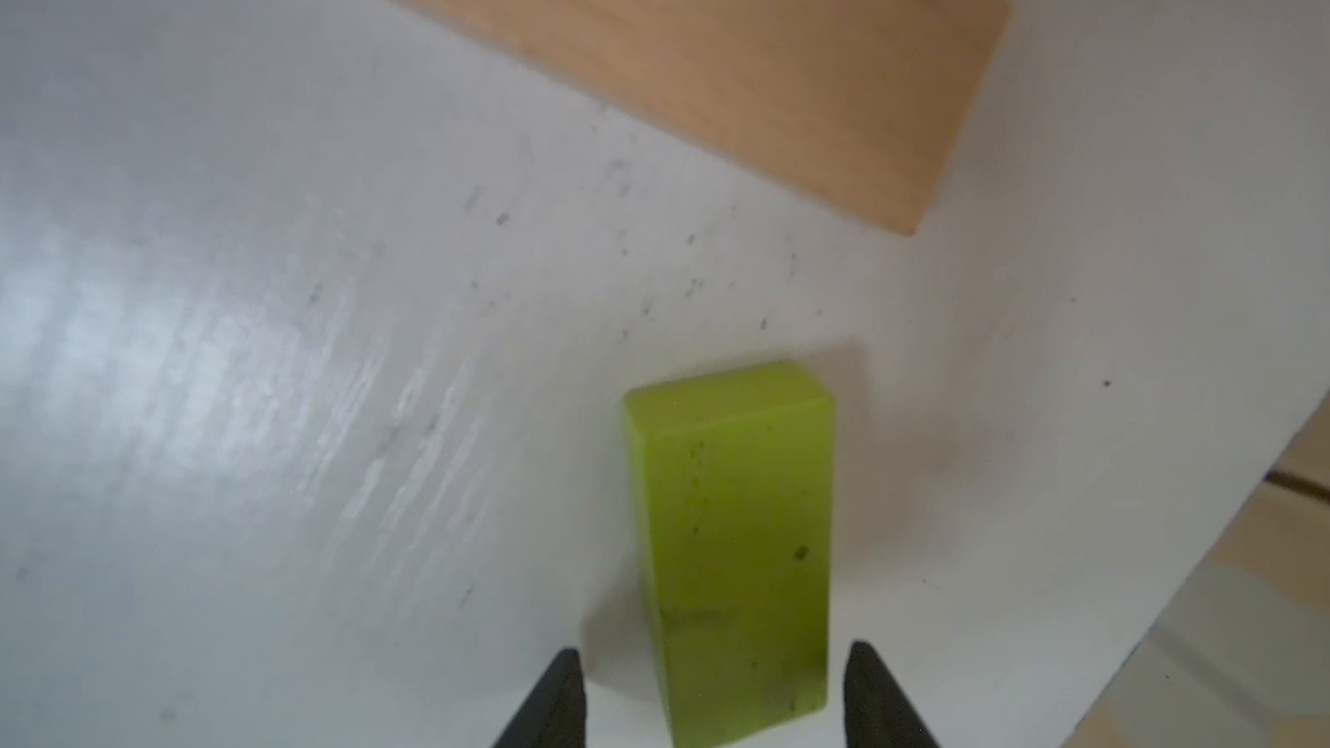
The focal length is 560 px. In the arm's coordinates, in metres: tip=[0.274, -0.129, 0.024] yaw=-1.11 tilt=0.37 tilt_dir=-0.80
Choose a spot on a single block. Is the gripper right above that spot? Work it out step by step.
Single block: pixel (733, 552)
Spot straight below the gripper: (700, 686)
Error right in the picture ≈ 0.004 m
Error up in the picture ≈ 0.028 m
Picture right, in the arm's axes = (cos(yaw), sin(yaw)) = (cos(-1.11), sin(-1.11)) = (0.445, -0.896)
Picture up, in the arm's axes = (-sin(yaw), cos(yaw)) = (0.896, 0.445)
Move = error right × picture right + error up × picture up = 0.004 × (0.445, -0.896) + 0.028 × (0.896, 0.445) = (0.027, 0.009) m
New position = tip + move = (0.274, -0.129) + (0.027, 0.009) = (0.301, -0.120) m
Length of the move = √(0.027² + 0.009²) = 0.028 m
Lined up (within 0.02 m)? 0.028 ≥ 0.02, so no
